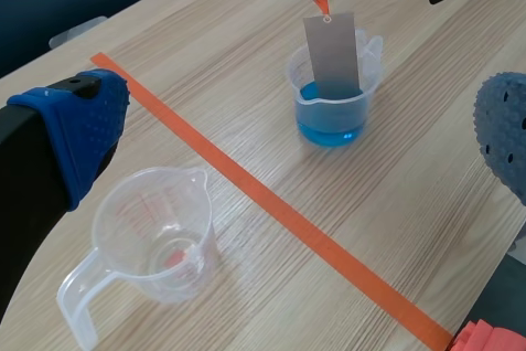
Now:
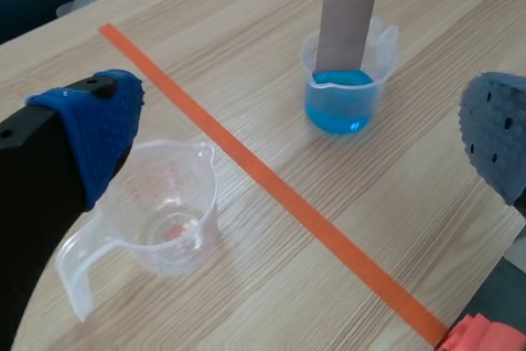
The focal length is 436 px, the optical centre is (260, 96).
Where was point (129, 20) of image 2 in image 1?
[120, 48]
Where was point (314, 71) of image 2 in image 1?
[302, 87]
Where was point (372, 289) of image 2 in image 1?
[374, 301]
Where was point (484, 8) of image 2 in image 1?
[469, 9]
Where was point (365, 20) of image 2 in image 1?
[347, 34]
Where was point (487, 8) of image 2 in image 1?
[473, 8]
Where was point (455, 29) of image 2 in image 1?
[442, 32]
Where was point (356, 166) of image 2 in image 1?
[352, 177]
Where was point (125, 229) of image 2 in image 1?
[125, 259]
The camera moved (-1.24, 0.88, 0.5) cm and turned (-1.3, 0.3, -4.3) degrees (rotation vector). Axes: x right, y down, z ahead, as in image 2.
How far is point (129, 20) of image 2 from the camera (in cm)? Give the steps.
Same point in image 1: (120, 48)
Lens distortion: small
Corrected for the turn = (120, 48) rotated by (1.3, -0.3, 4.3) degrees = (121, 27)
Parallax in x = 121 - 129 = -8 px, too small to triangulate
Depth by eye ≈ 60.1 cm
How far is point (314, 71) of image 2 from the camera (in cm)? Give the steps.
Same point in image 1: (302, 87)
Lens distortion: small
Corrected for the turn = (302, 87) rotated by (1.3, -0.3, 4.3) degrees = (301, 80)
Parallax in x = 301 - 314 = -13 px
Pixels from centre = 301 - 260 = 41 px
Depth = (focal length * move right - pixels from centre * move ahead) / parallax = (436 * (-1.24) - 41 * 0.5) / (-13) = (-540.64 - 20.5) / (-13) = -561.14 / (-13) = 43.2 cm
